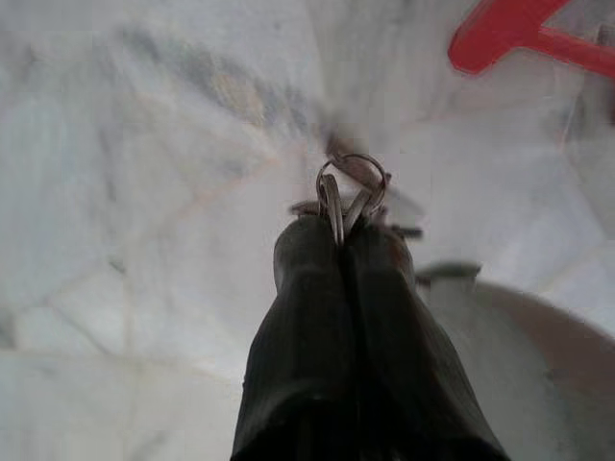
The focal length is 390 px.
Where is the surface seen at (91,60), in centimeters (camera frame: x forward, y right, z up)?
(68.7, -39.1, 30.7)

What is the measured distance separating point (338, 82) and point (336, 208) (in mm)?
615

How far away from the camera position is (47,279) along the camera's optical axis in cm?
71.3

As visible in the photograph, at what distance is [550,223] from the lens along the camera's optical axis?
0.650 m

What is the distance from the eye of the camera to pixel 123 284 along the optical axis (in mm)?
696

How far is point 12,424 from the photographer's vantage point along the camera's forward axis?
764 mm

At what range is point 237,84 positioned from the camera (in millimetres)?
665

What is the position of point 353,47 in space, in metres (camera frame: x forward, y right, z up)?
(0.653, 0.070, 0.311)

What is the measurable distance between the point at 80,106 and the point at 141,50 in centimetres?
15.0

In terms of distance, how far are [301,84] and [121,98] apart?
0.319 metres

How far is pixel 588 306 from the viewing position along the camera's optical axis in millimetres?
652

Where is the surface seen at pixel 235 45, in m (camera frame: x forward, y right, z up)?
(0.664, -0.129, 0.320)

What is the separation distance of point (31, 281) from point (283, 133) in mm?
544

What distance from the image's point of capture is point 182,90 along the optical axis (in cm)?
67.2

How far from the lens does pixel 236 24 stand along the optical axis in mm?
663

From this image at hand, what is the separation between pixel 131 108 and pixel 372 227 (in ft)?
2.341

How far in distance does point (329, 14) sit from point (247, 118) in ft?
0.731

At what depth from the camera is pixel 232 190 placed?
2.200ft
